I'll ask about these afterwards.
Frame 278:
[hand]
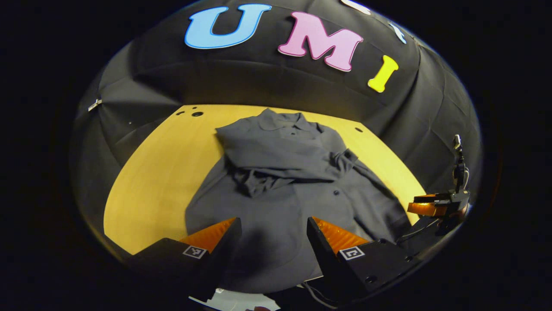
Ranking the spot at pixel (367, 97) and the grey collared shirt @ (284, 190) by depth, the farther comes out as the spot at pixel (367, 97).
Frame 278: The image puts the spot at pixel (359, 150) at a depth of 49 centimetres.
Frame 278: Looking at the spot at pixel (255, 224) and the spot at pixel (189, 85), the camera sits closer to the spot at pixel (255, 224).
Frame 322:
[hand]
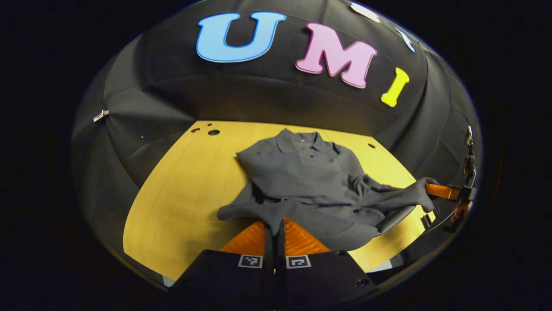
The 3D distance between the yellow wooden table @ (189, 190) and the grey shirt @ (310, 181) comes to 29 centimetres.
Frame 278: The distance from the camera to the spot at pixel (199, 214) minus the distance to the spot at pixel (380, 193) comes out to -7 centimetres.
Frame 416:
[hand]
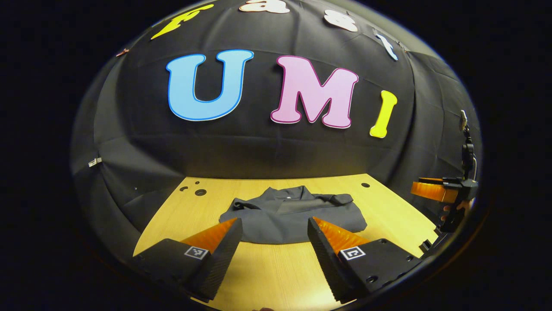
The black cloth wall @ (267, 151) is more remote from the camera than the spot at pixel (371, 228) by 24 centimetres.
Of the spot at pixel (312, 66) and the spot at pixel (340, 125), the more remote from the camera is the spot at pixel (340, 125).
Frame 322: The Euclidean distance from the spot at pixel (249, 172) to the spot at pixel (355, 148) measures 53 centimetres.
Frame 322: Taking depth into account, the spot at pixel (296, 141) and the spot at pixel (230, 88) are 37 centimetres apart.
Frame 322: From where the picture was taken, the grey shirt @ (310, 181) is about 29 centimetres away.
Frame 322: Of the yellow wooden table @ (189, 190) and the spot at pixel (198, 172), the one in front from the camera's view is the yellow wooden table @ (189, 190).
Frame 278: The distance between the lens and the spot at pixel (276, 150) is 27 centimetres.
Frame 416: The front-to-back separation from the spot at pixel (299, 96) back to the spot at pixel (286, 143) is 10 centimetres.
